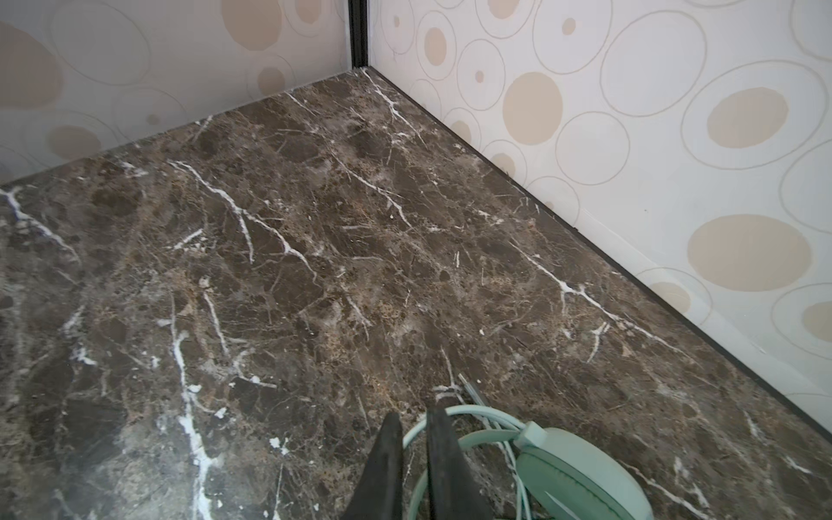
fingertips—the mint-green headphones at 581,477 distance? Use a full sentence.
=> Distance from the claw tips to the mint-green headphones at 581,477 is estimated at 211 mm.
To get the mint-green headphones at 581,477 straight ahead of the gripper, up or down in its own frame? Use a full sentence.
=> In the gripper frame, pointing straight at the mint-green headphones at 581,477 requires the gripper to move down.
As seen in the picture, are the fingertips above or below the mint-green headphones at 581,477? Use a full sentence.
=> In the picture, the fingertips are above the mint-green headphones at 581,477.
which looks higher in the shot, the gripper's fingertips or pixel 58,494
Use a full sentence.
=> The gripper's fingertips are higher in the shot.
